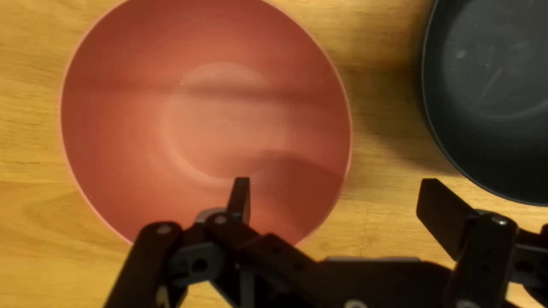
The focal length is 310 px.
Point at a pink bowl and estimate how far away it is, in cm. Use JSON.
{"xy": [204, 103], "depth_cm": 23.5}
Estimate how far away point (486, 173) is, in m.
0.193
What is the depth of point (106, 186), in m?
0.204
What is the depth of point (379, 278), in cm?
8.8
